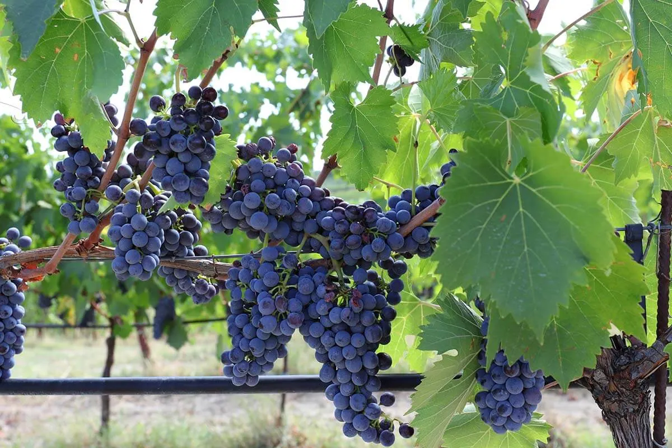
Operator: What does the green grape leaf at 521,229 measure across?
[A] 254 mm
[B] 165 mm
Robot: [B] 165 mm
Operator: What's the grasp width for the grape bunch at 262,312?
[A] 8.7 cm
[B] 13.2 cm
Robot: [A] 8.7 cm
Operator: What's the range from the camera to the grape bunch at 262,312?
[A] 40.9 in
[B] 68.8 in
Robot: [A] 40.9 in
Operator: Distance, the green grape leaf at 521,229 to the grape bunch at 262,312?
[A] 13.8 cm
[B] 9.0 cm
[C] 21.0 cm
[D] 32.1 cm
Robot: [D] 32.1 cm
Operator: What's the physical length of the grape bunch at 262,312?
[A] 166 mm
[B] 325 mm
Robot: [A] 166 mm
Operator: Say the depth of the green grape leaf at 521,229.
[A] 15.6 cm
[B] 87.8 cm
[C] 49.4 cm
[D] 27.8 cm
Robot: [B] 87.8 cm
